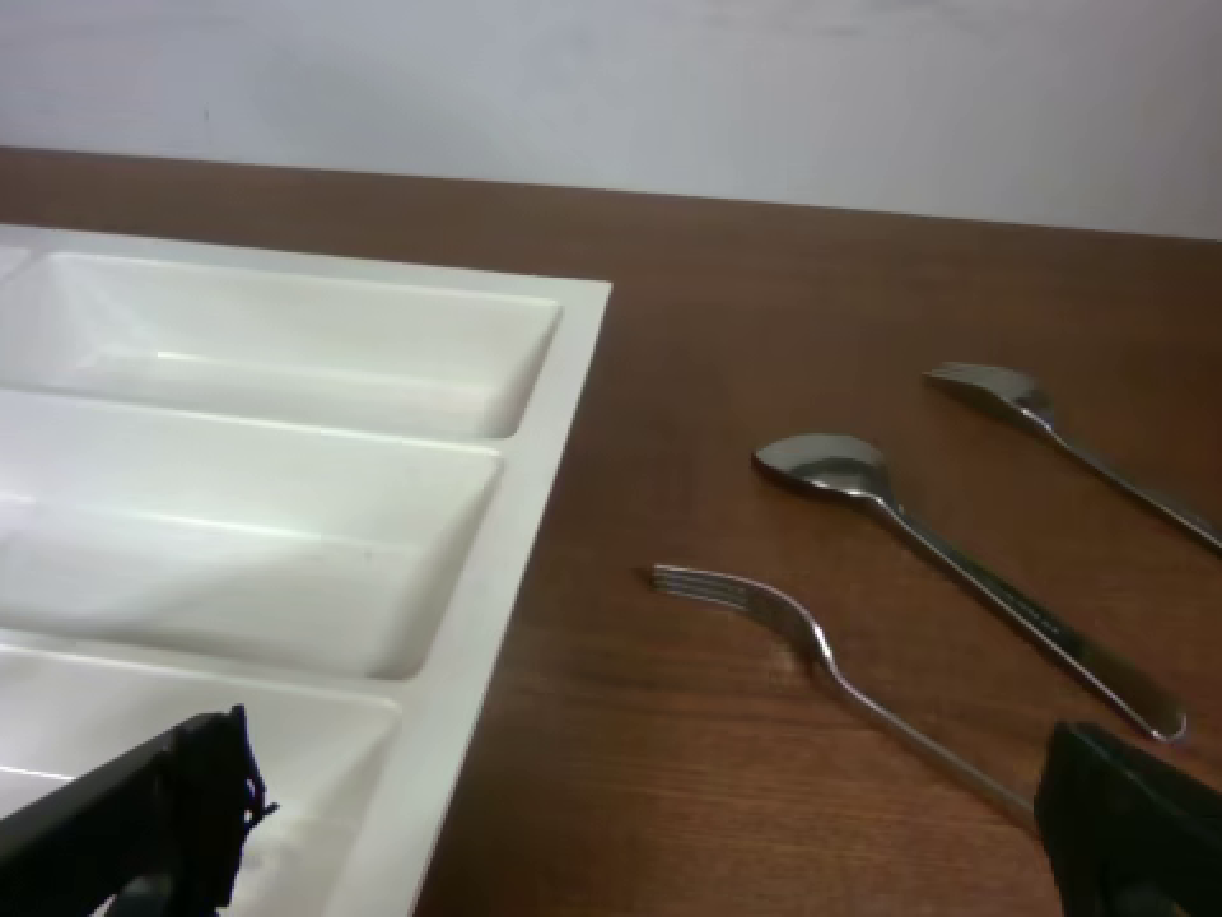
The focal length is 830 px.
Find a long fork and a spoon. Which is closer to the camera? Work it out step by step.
Long fork: at (729, 589), depth: about 31.1 cm
Spoon: at (826, 462), depth: about 35.6 cm
Depths: 31.1 < 35.6
Closer to the camera: long fork
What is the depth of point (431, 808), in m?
0.19
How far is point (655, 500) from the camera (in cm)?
34.8
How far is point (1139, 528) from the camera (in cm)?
34.6
